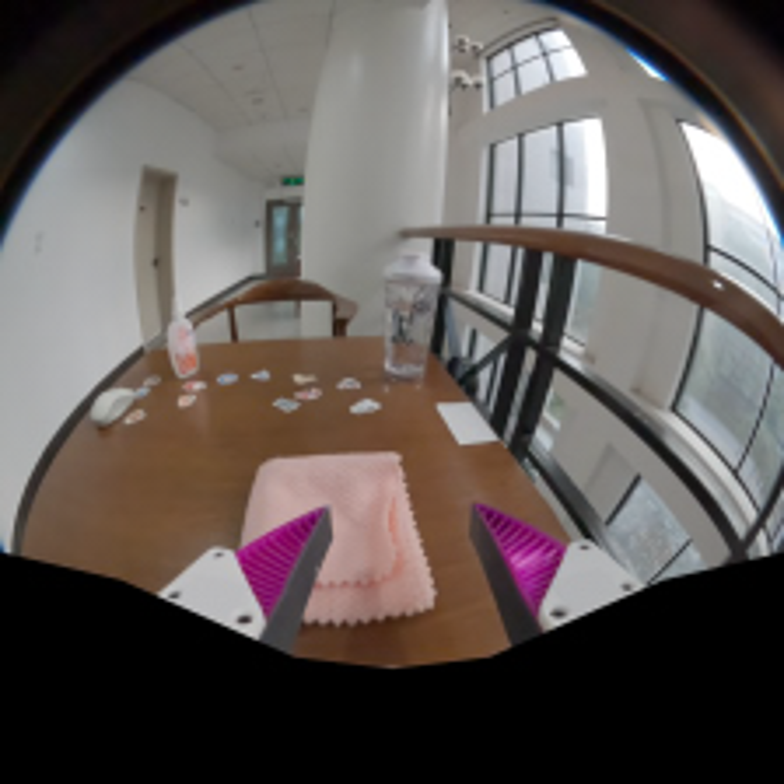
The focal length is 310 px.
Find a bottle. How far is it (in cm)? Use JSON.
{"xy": [411, 285], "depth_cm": 43.0}
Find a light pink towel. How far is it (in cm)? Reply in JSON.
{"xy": [372, 568], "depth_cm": 20.1}
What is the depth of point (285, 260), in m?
6.35
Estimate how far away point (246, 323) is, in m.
3.50
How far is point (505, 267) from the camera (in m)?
4.62
